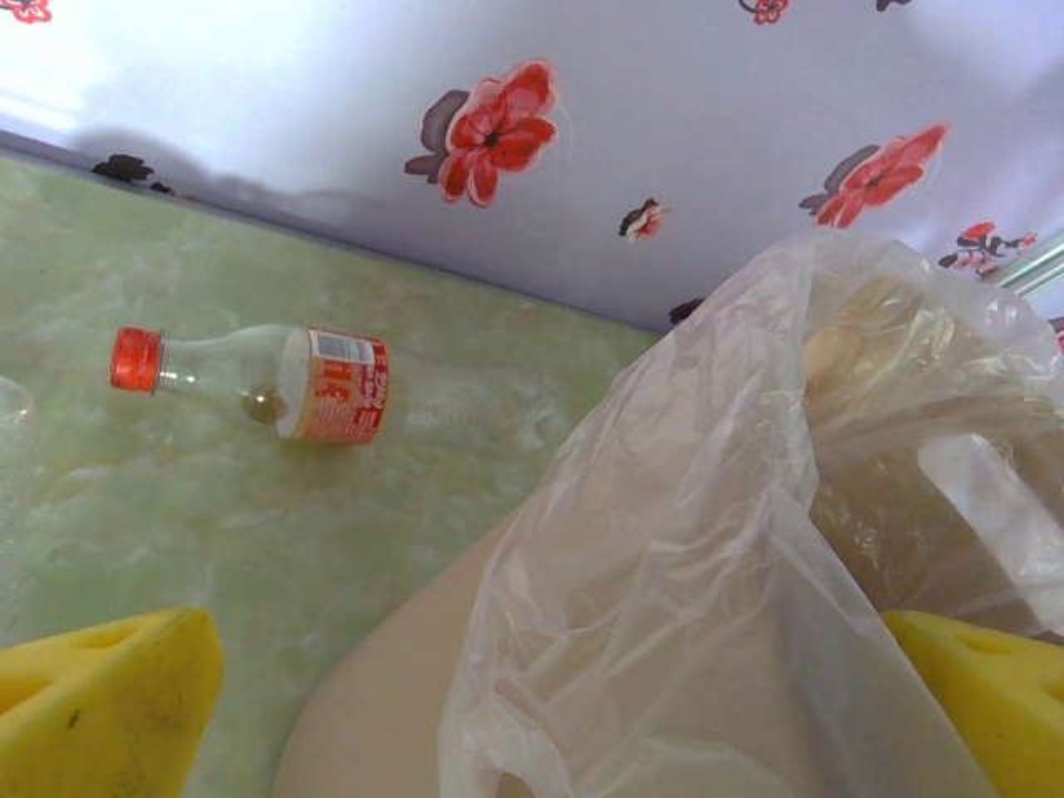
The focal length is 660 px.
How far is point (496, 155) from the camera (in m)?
0.457
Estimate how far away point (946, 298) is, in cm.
18.7
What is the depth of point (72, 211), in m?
0.367
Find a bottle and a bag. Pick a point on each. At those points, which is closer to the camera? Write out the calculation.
Bottle: at (308, 383), depth ≈ 33.1 cm
Bag: at (906, 399), depth ≈ 21.3 cm
Depths: 21.3 < 33.1
Closer to the camera: bag
